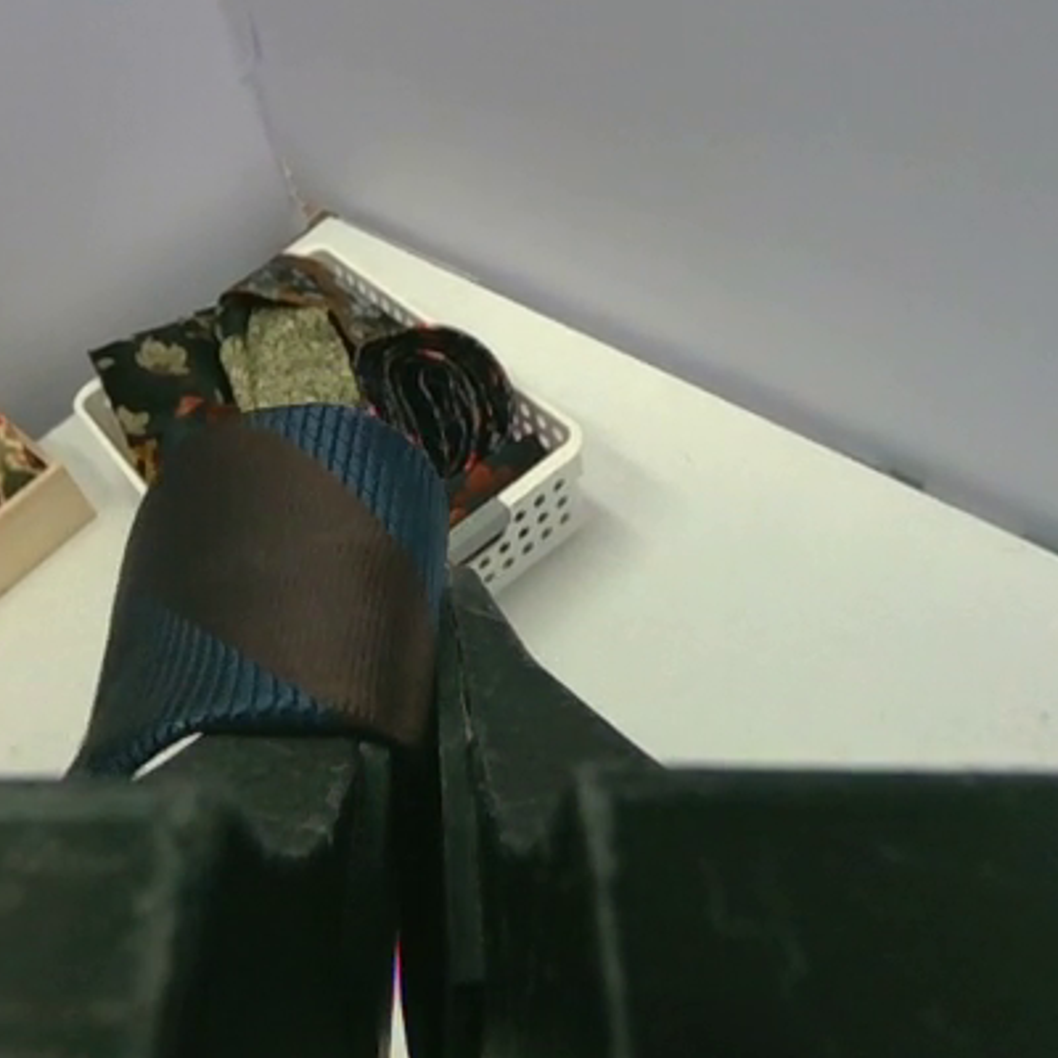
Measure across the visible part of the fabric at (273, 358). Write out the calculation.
Physical size ≈ 8.5 cm
Opposite edges: (223, 361), (348, 354)
Size in the image = √((348 − 223)² + (361 − 354)²) = 125 px
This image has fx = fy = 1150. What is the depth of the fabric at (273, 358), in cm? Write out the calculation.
Distance from the camera = focal length × physical size / size in the image = 1150 × 8.5 / 125 = 78.2 cm
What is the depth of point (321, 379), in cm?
72.1
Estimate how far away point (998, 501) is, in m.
0.635
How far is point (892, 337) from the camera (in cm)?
61.2
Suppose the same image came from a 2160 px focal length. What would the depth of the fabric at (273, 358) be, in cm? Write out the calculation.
Distance from the camera = focal length × physical size / size in the image = 2160 × 8.5 / 125 = 146.9 cm
